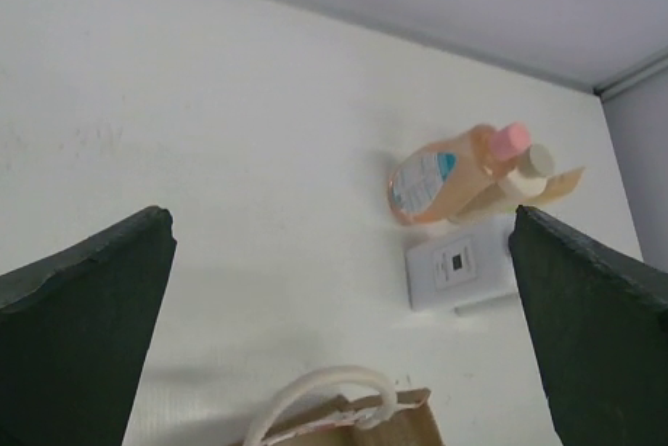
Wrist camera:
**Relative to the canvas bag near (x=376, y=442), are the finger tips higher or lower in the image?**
higher

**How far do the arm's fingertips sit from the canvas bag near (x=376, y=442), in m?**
0.45 metres

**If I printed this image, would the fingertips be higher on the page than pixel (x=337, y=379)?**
yes

